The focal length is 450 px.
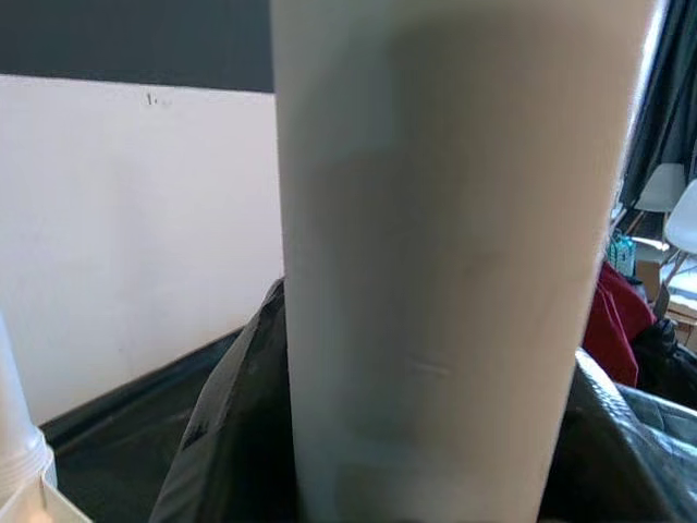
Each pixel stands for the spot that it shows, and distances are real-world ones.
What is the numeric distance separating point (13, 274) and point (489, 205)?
47.7 cm

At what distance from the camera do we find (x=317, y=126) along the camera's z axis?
5.4 centimetres

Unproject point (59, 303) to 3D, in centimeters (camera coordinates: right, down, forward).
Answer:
(-29.4, 4.2, 43.8)

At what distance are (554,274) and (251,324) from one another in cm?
5.0

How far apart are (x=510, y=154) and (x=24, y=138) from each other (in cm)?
46.6

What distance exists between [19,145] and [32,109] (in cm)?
3.4

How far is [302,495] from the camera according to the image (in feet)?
0.21

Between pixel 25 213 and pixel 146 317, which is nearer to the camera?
pixel 25 213

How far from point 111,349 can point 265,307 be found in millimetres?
496

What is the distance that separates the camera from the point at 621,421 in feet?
0.21

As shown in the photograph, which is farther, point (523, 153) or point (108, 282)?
point (108, 282)

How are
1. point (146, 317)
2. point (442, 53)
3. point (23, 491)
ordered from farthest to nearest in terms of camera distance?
point (146, 317) > point (23, 491) > point (442, 53)

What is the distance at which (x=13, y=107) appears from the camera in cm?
37.4

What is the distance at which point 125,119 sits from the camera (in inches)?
18.04

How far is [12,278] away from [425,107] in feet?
1.56

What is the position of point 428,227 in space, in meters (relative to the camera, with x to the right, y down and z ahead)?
(0.009, -0.004, 0.052)

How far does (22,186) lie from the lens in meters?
0.39

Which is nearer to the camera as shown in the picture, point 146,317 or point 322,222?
point 322,222

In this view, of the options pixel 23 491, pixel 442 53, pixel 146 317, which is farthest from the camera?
pixel 146 317

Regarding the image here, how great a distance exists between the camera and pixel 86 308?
1.521 ft

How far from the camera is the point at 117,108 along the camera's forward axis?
448 millimetres

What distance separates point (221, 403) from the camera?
0.201 ft

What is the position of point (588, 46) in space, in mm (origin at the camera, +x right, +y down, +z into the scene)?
(25, -23, 46)
